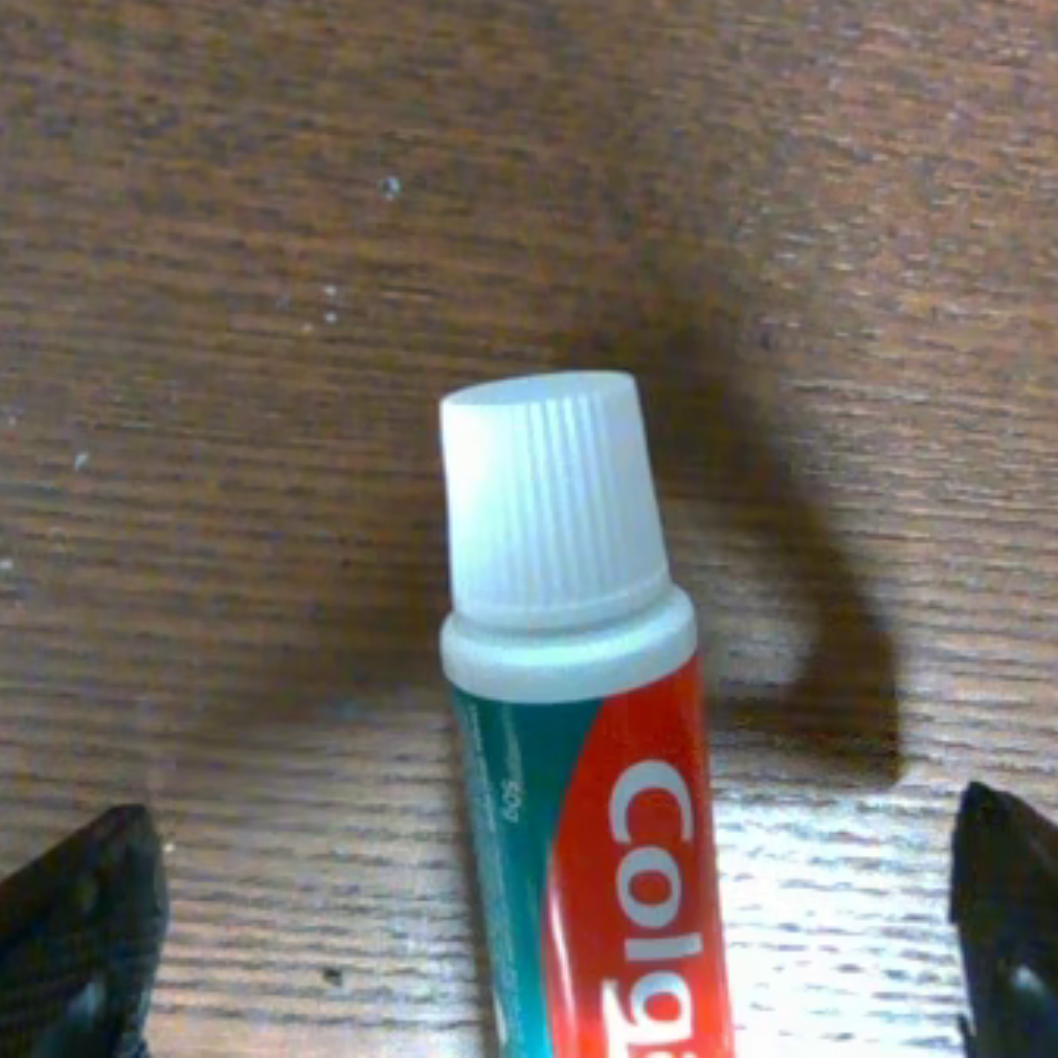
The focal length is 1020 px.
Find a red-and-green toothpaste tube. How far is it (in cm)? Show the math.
Position in the image: (572, 676)
Endpoints: (464, 730), (701, 709)
Apparent size = √((701 - 464)² + (730 - 709)²) = 238 px
Physical size ≈ 1.9 cm
Depth = focal length × physical size / apparent size = 1020 × 1.9 / 238 = 8.1 cm
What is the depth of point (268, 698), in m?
0.098
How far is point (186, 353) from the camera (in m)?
0.092
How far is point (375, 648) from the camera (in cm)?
9.8
